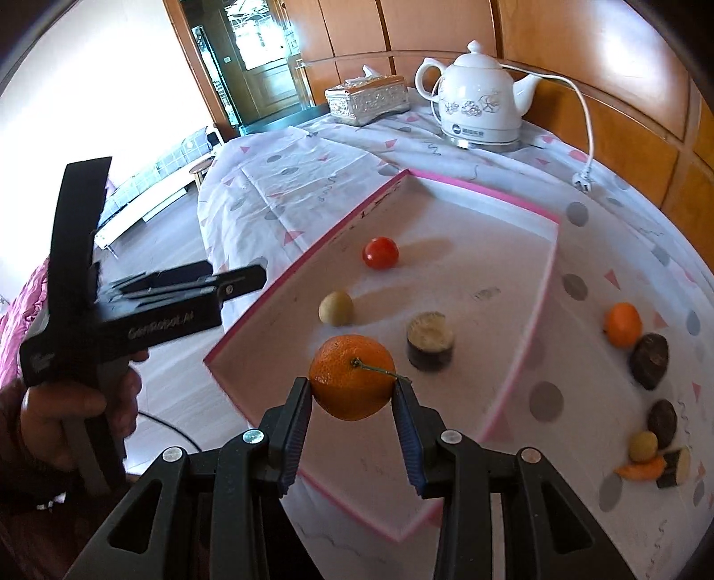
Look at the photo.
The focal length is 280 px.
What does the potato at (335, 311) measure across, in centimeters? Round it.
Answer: 3 centimetres.
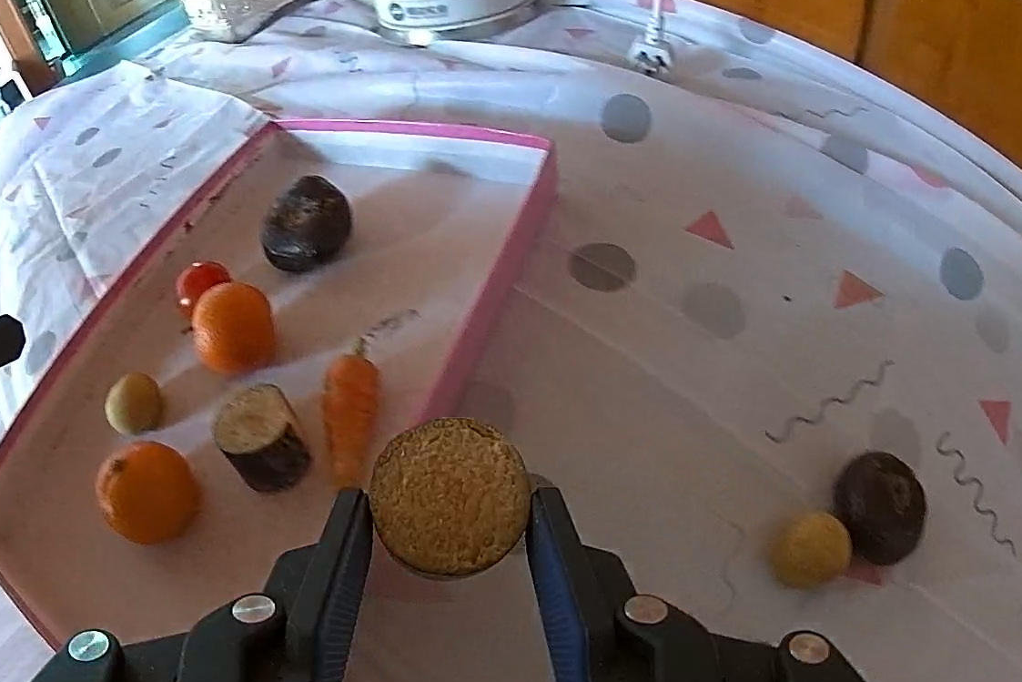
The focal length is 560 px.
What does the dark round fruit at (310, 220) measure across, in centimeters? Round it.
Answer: 5 centimetres.
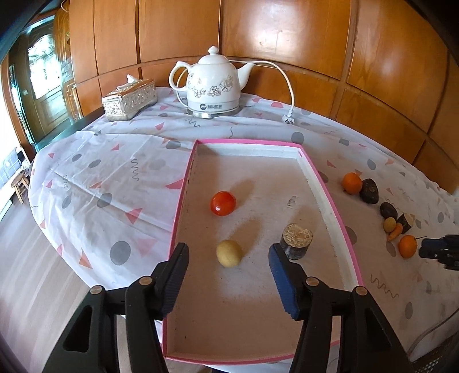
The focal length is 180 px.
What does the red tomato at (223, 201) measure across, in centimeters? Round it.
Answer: 3 centimetres.
